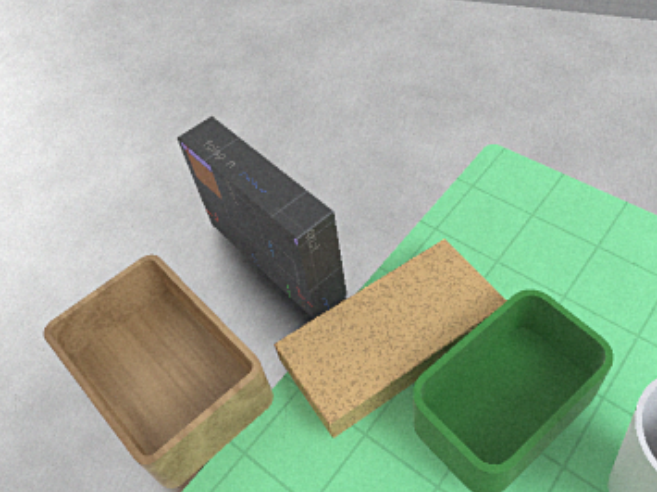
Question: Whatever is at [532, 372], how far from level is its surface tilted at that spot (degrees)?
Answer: 0°

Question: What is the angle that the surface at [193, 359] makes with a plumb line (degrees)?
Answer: 90°

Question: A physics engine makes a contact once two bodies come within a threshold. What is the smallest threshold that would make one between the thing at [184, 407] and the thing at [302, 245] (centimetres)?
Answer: 6 cm

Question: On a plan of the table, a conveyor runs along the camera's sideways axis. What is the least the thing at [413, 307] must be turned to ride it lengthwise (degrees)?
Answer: 33°

